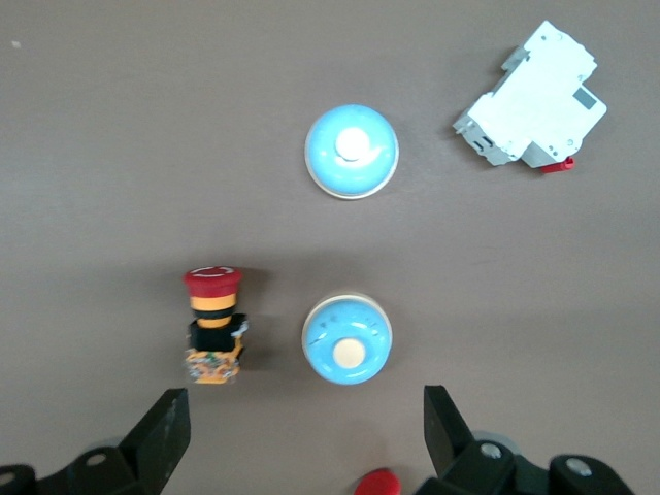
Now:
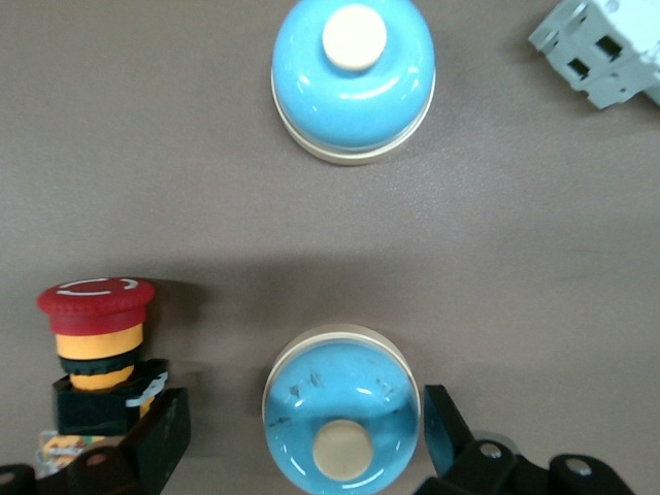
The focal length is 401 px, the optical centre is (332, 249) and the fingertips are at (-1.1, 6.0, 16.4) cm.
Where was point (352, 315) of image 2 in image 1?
[353, 285]
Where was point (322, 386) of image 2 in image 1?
[338, 322]
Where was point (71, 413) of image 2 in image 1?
[201, 339]
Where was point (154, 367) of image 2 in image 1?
[241, 317]
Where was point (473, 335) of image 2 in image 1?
[422, 296]
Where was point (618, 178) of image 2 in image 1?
[504, 205]
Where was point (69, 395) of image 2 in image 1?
[200, 330]
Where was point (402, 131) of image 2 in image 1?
[380, 184]
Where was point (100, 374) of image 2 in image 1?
[215, 319]
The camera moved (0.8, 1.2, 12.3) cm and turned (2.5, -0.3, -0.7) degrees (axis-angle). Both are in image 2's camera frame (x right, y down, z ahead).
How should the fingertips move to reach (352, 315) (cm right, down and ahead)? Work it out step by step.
Match in image 1: (353, 285)
Lens distortion: small, but the point shifts too little to triangulate reliably
Estimated depth ≈ 16.9 cm
Right of the camera = (x - centre x) * depth / focal length = (352 - 332) * 16.9 / 401 = 0.8 cm
Down from the camera = (y - centre y) * depth / focal length = (315 - 249) * 16.9 / 401 = 2.8 cm
From the fingertips = (right, down, depth) - fingertips = (0.8, 2.8, 16.9) - (-1.1, 6.0, 16.4) = (1.9, -3.2, 0.5) cm
Between the fingers? no
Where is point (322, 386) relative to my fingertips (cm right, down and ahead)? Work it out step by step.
Match in image 1: (338, 322)
Lens distortion: small
Without the rotation = (338, 322) rotated by (-2.5, 0.3, 0.7) degrees = (339, 340)
Shift in y = 340 - 386 = -46 px
Pixels from centre = 340 - 249 = 91 px
Depth = (focal length * move down - pixels from centre * move ahead) / shift = (401 * 1.2 - 91 * 12.3) / (-46) = (481.2 - 1119.3) / (-46) = -638.1 / (-46) = 13.9 cm
Right of the camera = (x - centre x) * depth / focal length = (322 - 332) * 13.9 / 401 = -0.3 cm
Down from the camera = (y - centre y) * depth / focal length = (386 - 249) * 13.9 / 401 = 4.7 cm
From the fingertips = (right, down, depth) - fingertips = (-0.3, 4.7, 13.9) - (-1.1, 6.0, 16.4) = (0.8, -1.3, -2.5) cm
Between the fingers? maybe
